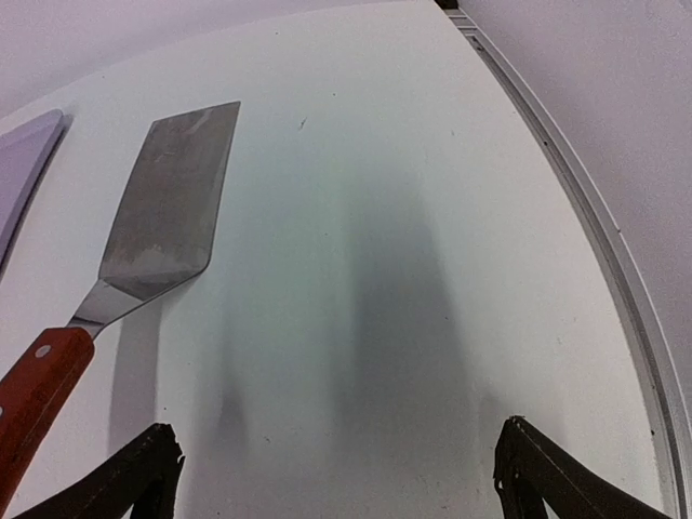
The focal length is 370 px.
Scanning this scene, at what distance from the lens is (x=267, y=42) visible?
0.948ft

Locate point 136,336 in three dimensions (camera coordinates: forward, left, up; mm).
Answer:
(154, 94, -36)

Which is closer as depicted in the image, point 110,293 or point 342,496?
point 342,496

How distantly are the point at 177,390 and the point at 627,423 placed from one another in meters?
0.186

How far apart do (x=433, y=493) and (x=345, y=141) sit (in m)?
0.178

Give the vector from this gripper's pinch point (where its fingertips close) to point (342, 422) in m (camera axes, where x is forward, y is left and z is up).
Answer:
(0.034, -0.002, -0.007)

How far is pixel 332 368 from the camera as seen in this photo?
0.138m

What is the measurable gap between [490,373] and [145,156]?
0.240 metres

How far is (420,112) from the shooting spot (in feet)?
0.691

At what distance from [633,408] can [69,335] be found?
217 mm

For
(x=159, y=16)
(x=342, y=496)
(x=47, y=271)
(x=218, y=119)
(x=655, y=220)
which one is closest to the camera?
(x=342, y=496)

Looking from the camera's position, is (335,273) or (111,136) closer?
(335,273)

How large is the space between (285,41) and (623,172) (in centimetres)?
27.8

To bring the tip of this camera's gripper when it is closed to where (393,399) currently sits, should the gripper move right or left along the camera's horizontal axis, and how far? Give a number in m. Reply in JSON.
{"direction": "right", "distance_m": 0.021}

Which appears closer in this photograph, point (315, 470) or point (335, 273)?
point (315, 470)

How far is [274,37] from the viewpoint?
11.58 inches

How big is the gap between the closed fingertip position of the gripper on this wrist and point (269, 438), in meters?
0.044

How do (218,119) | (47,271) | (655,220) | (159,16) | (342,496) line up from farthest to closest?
(159,16), (218,119), (47,271), (655,220), (342,496)

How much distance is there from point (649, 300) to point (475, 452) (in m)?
0.115

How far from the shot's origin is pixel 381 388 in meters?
0.132

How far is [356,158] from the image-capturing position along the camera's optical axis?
7.67 inches

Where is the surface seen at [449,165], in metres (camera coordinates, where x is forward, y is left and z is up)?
(0.186, -0.058, 0.050)

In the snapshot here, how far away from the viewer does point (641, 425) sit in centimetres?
10.6

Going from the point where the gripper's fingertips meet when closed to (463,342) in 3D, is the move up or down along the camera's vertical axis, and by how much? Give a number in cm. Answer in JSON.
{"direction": "up", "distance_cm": 2.0}

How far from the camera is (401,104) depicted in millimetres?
217

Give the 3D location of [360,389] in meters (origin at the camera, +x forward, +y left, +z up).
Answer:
(0.133, -0.008, -0.048)

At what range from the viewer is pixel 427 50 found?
253mm
